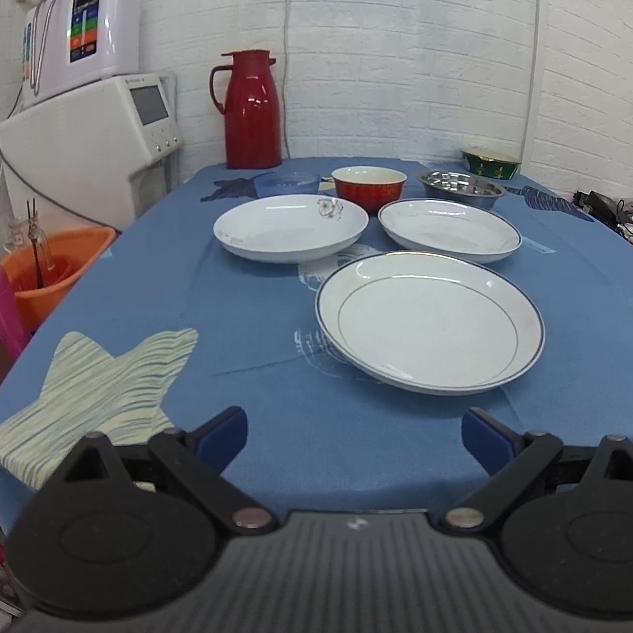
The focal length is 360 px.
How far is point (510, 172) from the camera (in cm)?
80.1
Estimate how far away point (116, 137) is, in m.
0.550
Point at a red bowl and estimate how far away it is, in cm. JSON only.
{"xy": [370, 186], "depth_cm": 46.0}
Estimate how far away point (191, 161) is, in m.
0.828
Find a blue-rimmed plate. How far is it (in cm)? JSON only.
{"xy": [430, 323], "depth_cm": 29.3}
